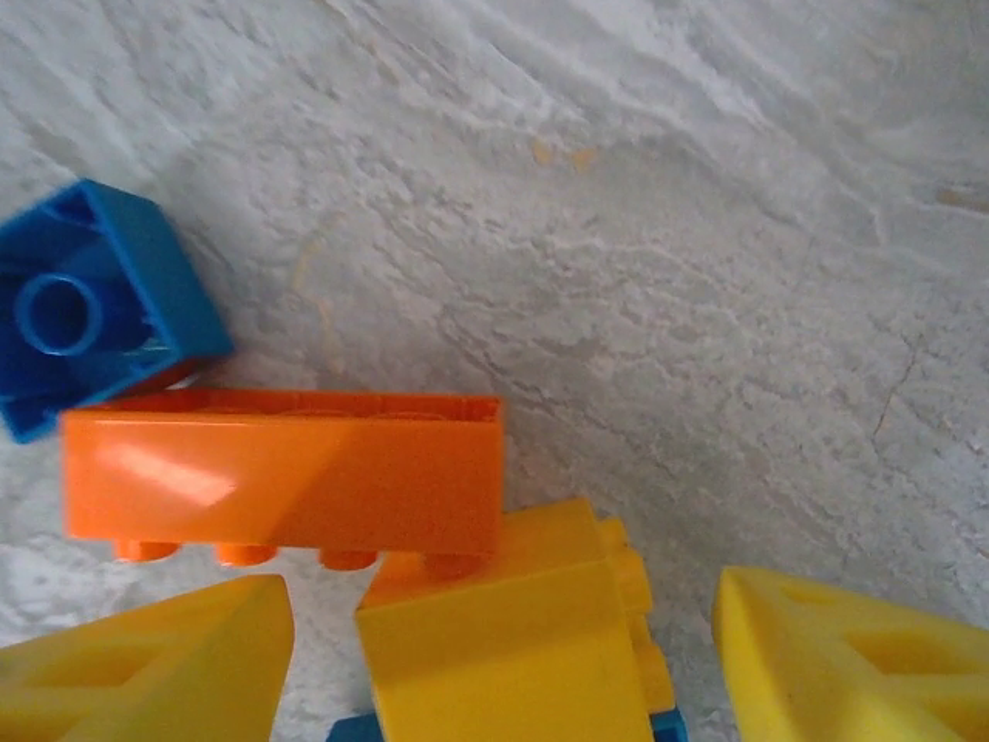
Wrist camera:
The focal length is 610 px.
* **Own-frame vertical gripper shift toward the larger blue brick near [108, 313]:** up
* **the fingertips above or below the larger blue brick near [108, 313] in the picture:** below
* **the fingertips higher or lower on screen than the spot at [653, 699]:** higher
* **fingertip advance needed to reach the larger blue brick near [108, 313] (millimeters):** 22
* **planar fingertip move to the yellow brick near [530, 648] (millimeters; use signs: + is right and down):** 4, 1
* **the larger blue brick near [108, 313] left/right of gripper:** left
